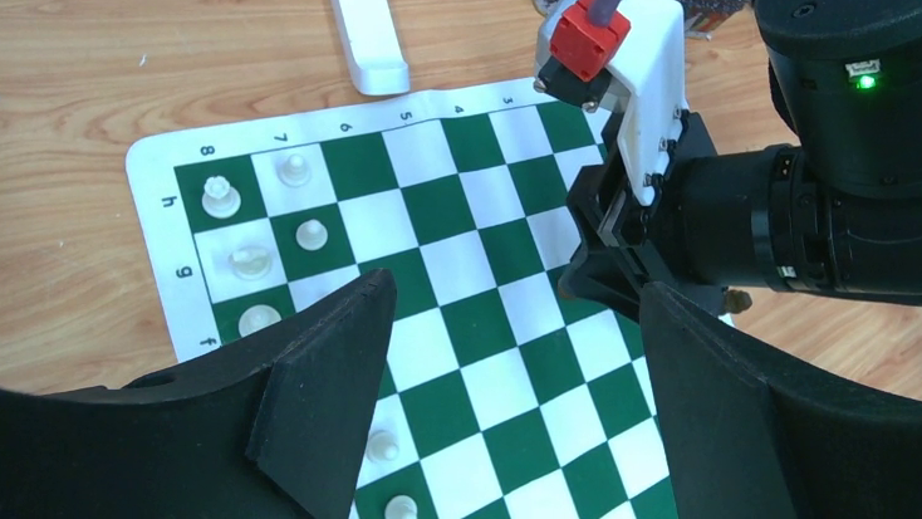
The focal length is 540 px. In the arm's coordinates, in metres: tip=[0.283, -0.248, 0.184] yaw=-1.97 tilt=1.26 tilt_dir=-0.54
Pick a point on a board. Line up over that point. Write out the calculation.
Board: at (518, 412)
Where the gripper would land: (398, 354)
Gap right in the picture ≈ 0.072 m
Gap up in the picture ≈ -0.029 m
Picture right, in the arm's axes = (cos(yaw), sin(yaw)) = (cos(-1.97), sin(-1.97)) = (-0.389, -0.921)
Picture up, in the arm's axes = (-sin(yaw), cos(yaw)) = (0.921, -0.389)
Move = gap right × picture right + gap up × picture up = 0.072 × (-0.389, -0.921) + (-0.029) × (0.921, -0.389) = (-0.055, -0.055) m
New position = tip + move = (0.283, -0.248) + (-0.055, -0.055) = (0.228, -0.303) m
Length of the move = √((-0.055)² + (-0.055)²) = 0.078 m
Lined up before the move (within 0.02 m)? 0.078 ≥ 0.02, so no
